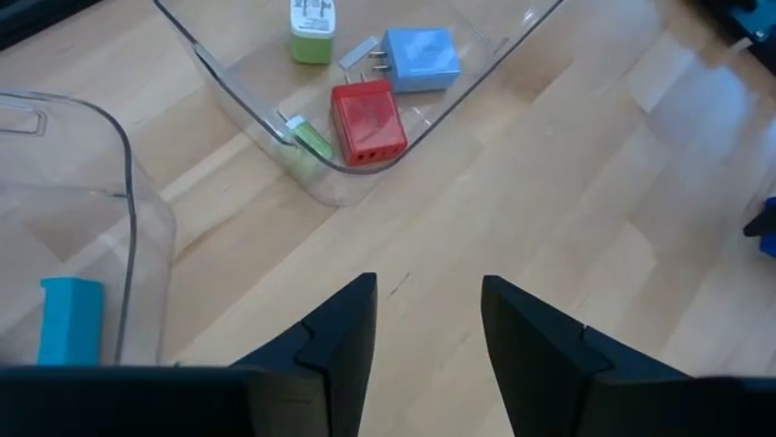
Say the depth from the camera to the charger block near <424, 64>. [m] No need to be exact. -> 0.32 meters
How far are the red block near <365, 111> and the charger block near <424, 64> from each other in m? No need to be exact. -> 0.07 meters
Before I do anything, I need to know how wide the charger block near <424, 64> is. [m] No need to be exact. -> 0.06 meters
